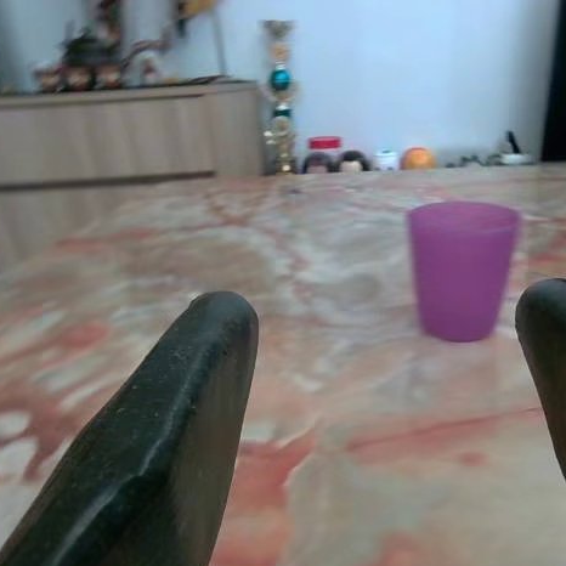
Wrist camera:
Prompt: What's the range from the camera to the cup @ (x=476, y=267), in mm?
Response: 300 millimeters

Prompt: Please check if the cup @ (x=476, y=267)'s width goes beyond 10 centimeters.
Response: nope

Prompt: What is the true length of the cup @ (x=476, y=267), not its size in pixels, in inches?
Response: 4 inches

